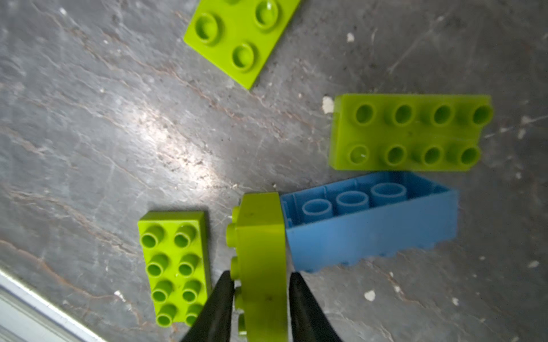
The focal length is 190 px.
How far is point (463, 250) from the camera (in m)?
0.112
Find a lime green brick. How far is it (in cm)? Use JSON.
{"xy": [235, 30], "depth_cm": 7.4}
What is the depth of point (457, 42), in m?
0.084
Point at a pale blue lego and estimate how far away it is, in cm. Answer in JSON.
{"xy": [381, 213], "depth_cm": 7.2}
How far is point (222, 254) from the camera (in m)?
0.113
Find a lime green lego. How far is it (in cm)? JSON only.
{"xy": [391, 132], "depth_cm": 8.3}
